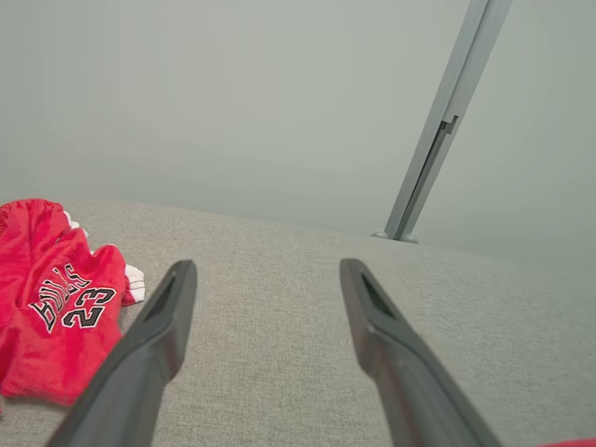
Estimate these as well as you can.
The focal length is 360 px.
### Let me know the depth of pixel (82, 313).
approx. 0.235 m

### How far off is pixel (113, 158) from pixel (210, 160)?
approx. 0.188 m

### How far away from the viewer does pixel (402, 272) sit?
approx. 0.408 m

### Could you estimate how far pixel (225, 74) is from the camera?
approx. 0.629 m

